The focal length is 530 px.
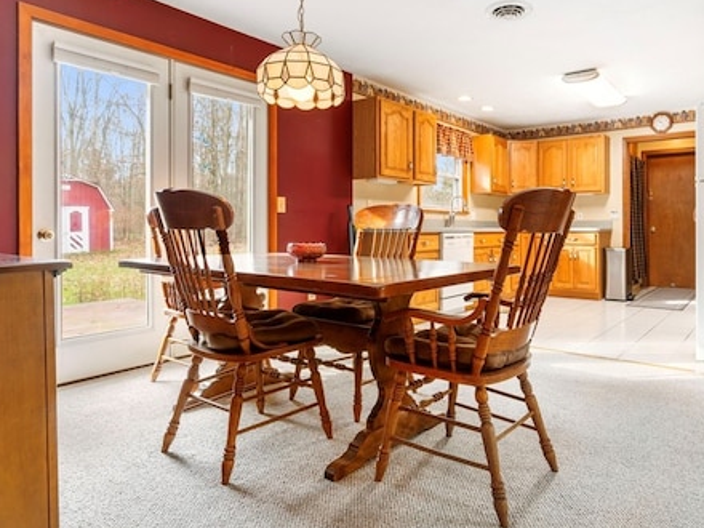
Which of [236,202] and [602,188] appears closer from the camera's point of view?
[236,202]

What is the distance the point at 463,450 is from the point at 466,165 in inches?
209

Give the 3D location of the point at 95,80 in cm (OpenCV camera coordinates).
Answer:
(-149, -107, 330)

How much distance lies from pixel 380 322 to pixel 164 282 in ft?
5.63

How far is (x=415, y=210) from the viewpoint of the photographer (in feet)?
9.85

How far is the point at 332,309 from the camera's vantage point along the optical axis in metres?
2.51

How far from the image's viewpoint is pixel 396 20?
3.69 m

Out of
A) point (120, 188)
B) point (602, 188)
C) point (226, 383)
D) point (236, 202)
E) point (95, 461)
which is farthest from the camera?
point (602, 188)

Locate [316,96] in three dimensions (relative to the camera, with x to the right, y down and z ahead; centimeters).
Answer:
(-16, -79, 253)

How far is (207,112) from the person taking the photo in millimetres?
3841

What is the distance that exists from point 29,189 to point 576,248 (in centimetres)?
578

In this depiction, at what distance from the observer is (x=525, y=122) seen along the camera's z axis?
6.99 meters

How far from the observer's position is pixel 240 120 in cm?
404

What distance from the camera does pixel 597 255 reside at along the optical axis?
20.9ft

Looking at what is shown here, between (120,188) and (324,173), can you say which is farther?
(324,173)

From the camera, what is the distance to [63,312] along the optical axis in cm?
321

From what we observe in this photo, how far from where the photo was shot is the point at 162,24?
357 centimetres

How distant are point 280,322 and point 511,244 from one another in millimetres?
1080

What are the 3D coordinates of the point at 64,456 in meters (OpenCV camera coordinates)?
(-1.09, 0.74, 2.15)

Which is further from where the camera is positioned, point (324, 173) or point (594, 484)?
point (324, 173)

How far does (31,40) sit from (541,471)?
3.27 metres

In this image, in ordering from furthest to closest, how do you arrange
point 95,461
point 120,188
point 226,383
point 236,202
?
point 236,202 > point 120,188 > point 226,383 > point 95,461

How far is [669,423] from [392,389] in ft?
4.61
